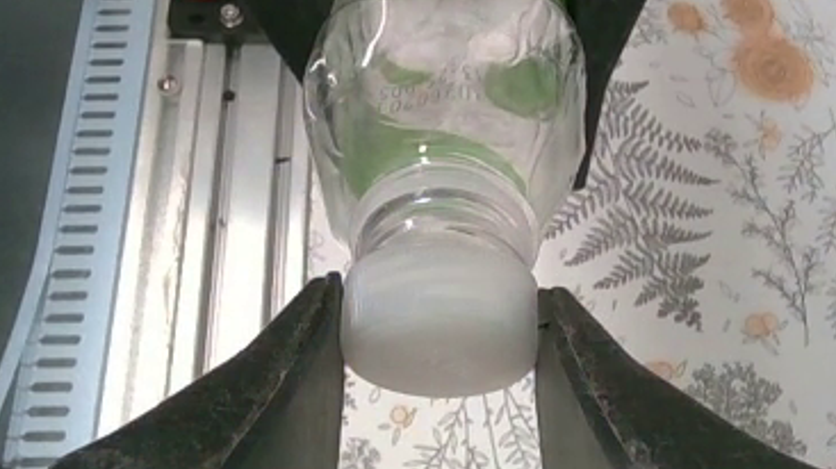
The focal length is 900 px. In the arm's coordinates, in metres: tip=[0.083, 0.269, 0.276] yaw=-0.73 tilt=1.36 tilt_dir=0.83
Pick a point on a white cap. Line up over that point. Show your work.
White cap: at (438, 326)
Spot straight below the gripper: (442, 305)
Gap right in the picture: about -0.002 m
Gap up in the picture: about -0.008 m
Picture right, in the arm's axes = (cos(yaw), sin(yaw)) = (cos(-0.73), sin(-0.73)) = (0.745, -0.667)
Picture up, in the arm's axes = (-sin(yaw), cos(yaw)) = (0.667, 0.745)
Move = gap right * picture right + gap up * picture up = -0.002 * (0.745, -0.667) + (-0.008) * (0.667, 0.745) = (-0.007, -0.005) m
Goal = tip + move = (0.083, 0.269) + (-0.007, -0.005) = (0.076, 0.264) m
Distance to move = sqrt((-0.007)^2 + (-0.005)^2) = 0.009 m
Lined up before moving (within 0.02 m)? 0.009 < 0.02, so yes
